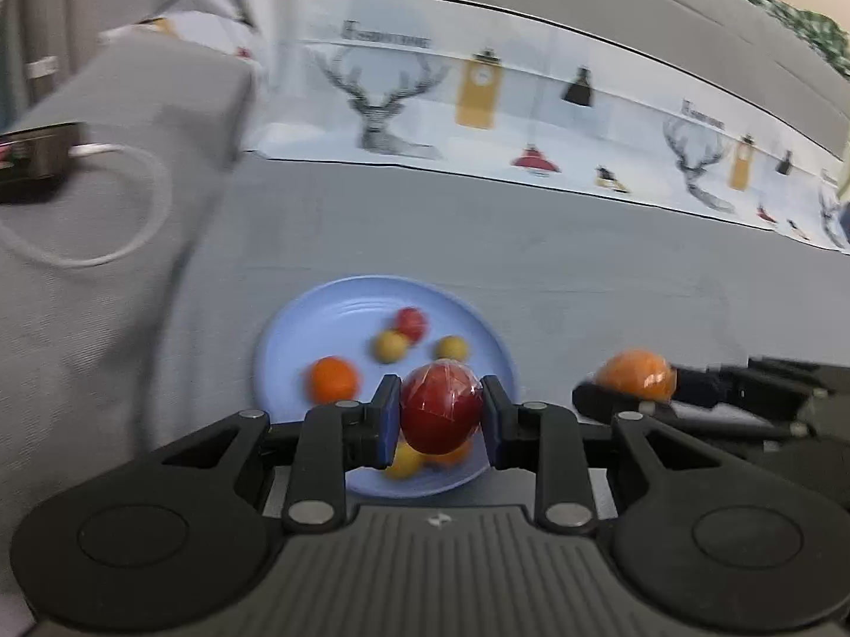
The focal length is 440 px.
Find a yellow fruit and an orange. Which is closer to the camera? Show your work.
Yellow fruit: at (390, 344), depth ≈ 33.4 cm
Orange: at (331, 376), depth ≈ 28.9 cm
Comparison: 28.9 < 33.4
Closer: orange
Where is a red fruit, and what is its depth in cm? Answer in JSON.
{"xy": [440, 402], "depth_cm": 12.5}
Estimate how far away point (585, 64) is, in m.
0.635
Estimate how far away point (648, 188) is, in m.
0.712
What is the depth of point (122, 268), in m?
0.213
